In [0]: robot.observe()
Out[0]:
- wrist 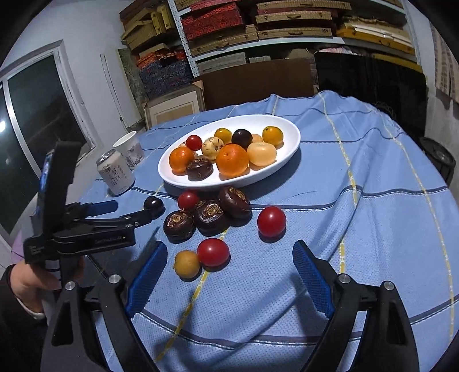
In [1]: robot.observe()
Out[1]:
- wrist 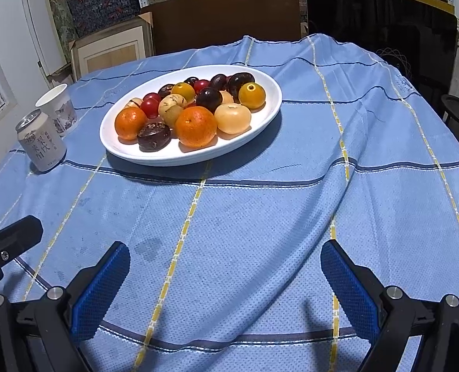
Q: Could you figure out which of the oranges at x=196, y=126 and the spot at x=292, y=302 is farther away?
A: the oranges at x=196, y=126
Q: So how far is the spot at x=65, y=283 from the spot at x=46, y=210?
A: about 12.4 cm
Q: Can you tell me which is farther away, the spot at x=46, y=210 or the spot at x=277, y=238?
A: the spot at x=46, y=210
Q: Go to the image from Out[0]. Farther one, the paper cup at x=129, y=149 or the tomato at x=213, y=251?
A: the paper cup
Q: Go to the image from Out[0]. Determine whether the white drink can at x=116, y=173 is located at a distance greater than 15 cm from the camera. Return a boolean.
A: true
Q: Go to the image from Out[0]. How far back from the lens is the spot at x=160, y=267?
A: about 9.6 cm
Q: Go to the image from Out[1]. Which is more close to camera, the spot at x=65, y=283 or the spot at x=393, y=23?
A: the spot at x=65, y=283
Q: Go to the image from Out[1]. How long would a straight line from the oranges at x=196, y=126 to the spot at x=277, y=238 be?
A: about 14.2 cm
